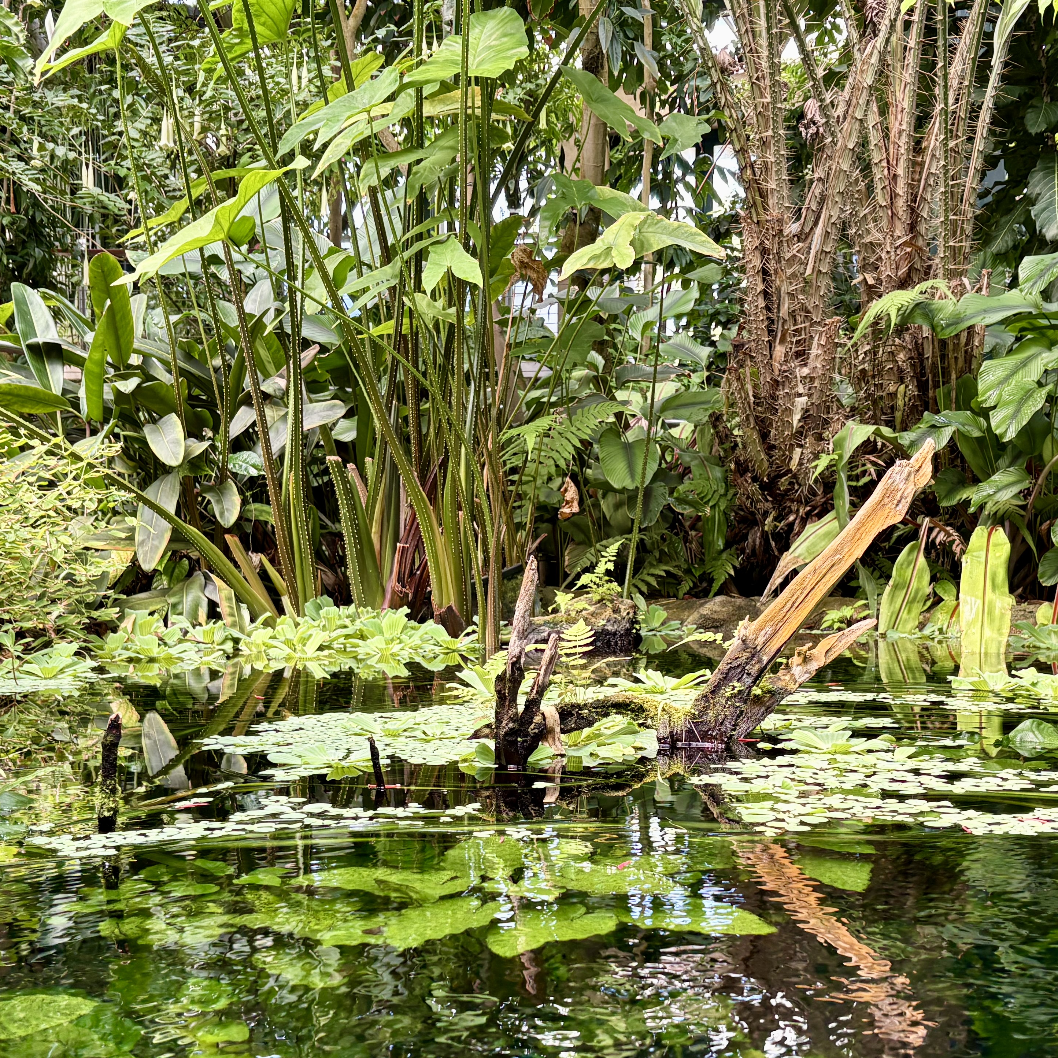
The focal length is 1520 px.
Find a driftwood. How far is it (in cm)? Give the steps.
Location: (791, 615)
Opposite edges: (697, 749), (935, 443)
Size in the image = sqrt((935 - 697)^2 + (749 - 443)^2) = 388 px
Actual size ≈ 85.2 cm
Depth = focal length * actual size / size in the image = 1520 * 85.2 / 388 = 333.8 cm
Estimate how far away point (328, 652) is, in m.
4.738
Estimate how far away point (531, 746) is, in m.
3.180
